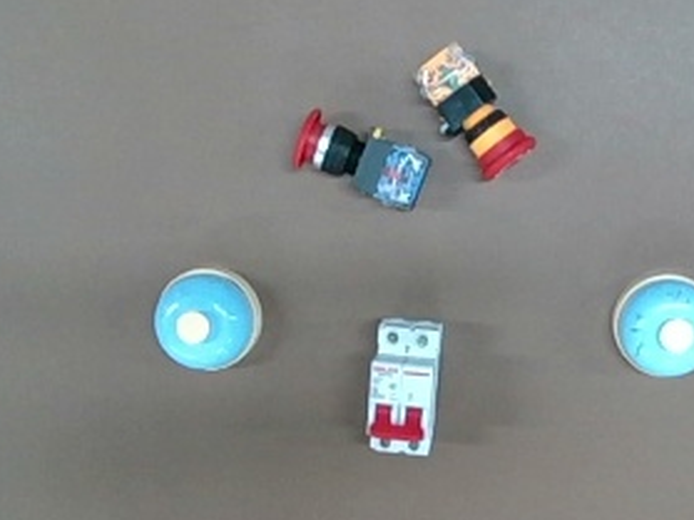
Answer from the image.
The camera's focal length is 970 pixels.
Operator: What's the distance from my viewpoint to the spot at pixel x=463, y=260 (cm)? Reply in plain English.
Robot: Along the camera's viewing axis, the spot at pixel x=463, y=260 is 60 cm out.
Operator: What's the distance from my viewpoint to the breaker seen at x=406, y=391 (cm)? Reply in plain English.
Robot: Along the camera's viewing axis, the breaker seen at x=406, y=391 is 55 cm out.
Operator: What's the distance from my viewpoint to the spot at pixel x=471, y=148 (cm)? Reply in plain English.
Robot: Along the camera's viewing axis, the spot at pixel x=471, y=148 is 57 cm out.
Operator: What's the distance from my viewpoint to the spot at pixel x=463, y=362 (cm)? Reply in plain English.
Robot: Along the camera's viewing axis, the spot at pixel x=463, y=362 is 60 cm out.
